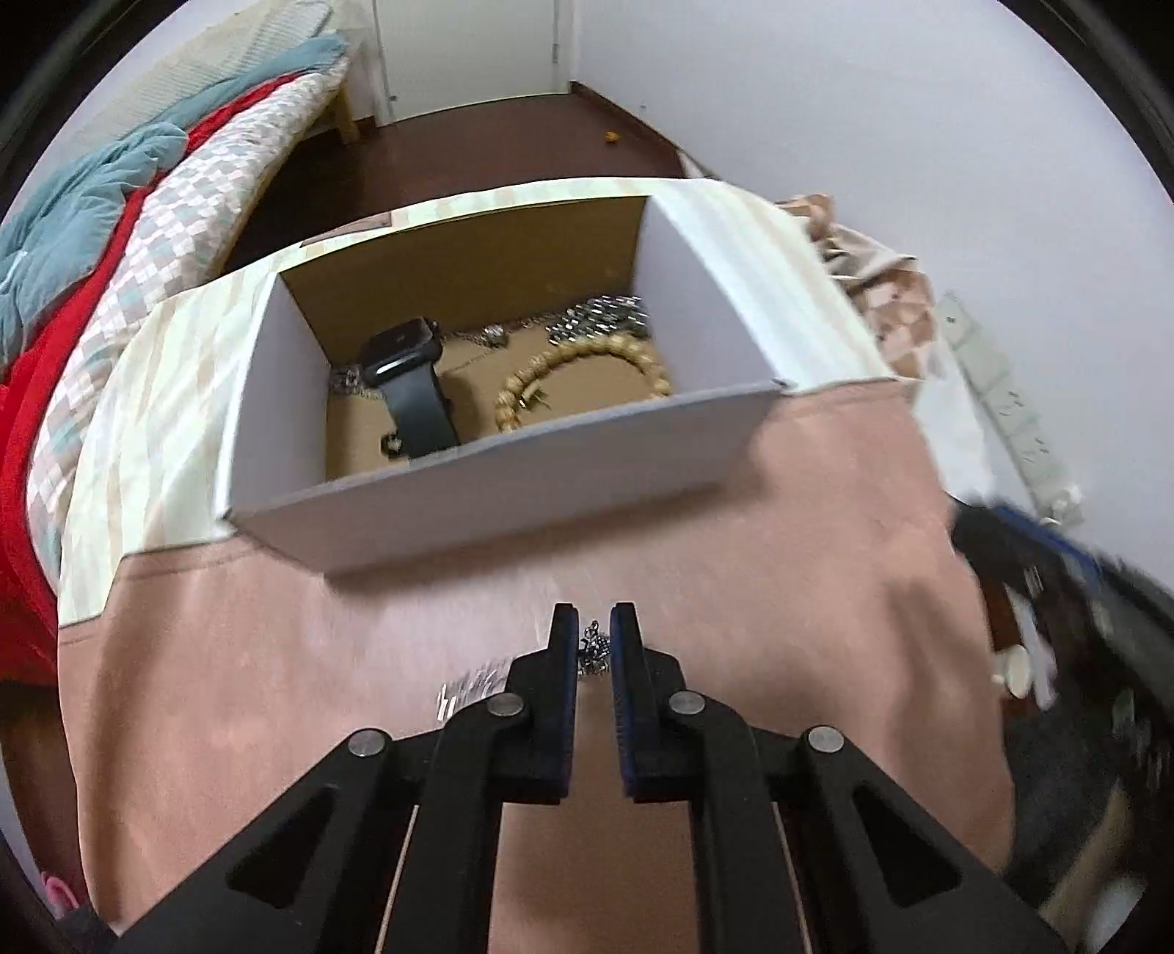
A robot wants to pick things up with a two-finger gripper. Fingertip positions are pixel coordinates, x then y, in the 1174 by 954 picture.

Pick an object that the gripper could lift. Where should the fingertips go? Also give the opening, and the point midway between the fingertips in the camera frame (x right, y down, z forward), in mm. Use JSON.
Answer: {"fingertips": [[462, 437], [616, 537]], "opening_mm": 61, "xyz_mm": [-18, -4, 140]}

